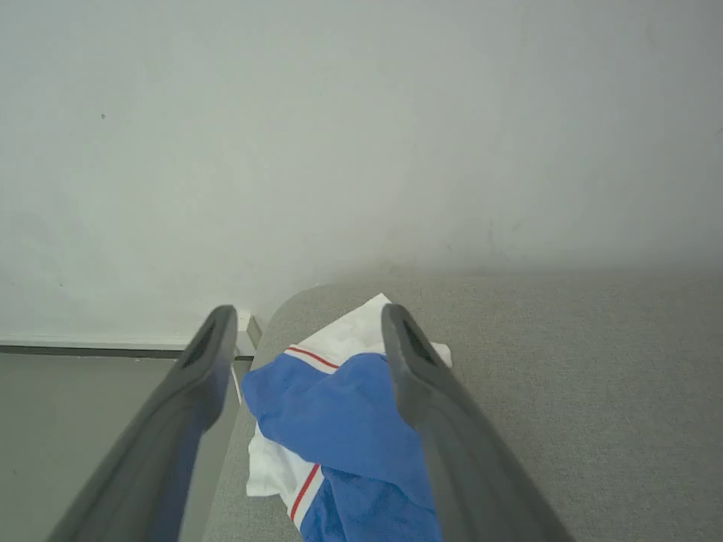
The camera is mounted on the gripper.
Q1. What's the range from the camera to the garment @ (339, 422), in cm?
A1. ~29.6 cm

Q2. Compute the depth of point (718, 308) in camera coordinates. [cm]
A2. ~43.5 cm

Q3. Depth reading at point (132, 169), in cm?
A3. ~53.9 cm

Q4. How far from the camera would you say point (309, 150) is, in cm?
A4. ~49.1 cm

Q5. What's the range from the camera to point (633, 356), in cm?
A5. ~38.6 cm

